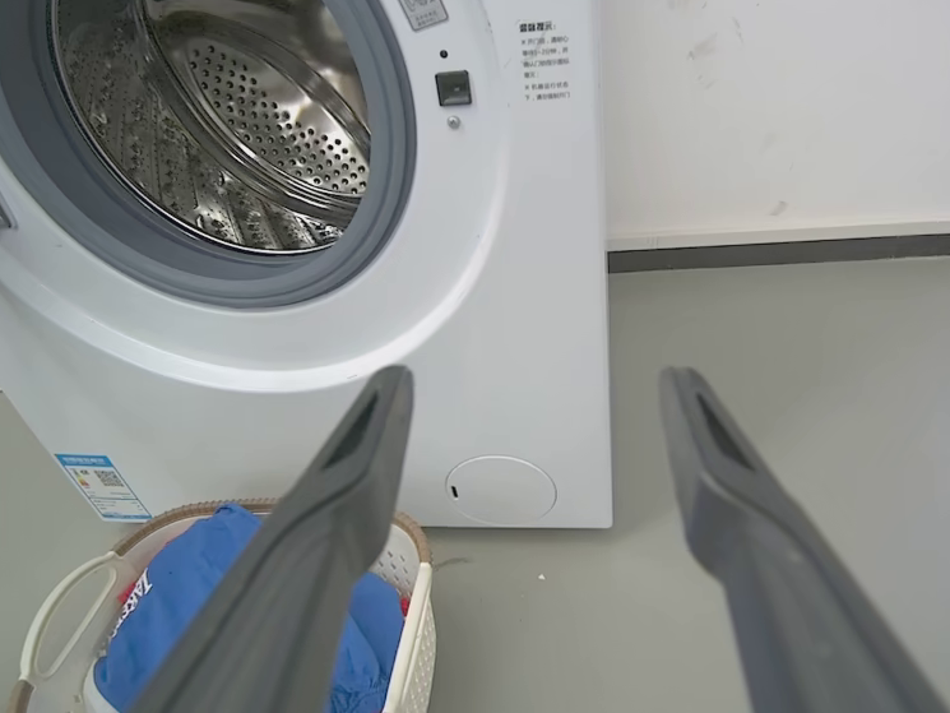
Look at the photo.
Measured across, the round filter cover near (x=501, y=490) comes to 11.2 centimeters.
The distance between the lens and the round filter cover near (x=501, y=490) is 64.5 centimeters.
